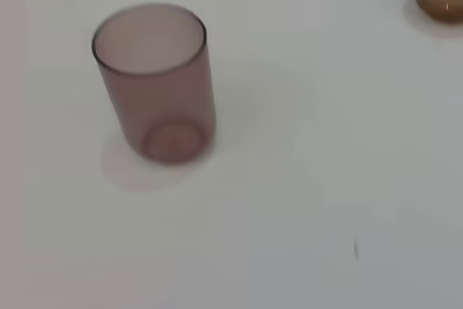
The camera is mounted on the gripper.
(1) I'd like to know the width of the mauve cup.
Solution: Around 63 mm, I'd say.
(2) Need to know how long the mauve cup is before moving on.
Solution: I'd say 105 mm.
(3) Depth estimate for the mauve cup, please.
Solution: 408 mm.
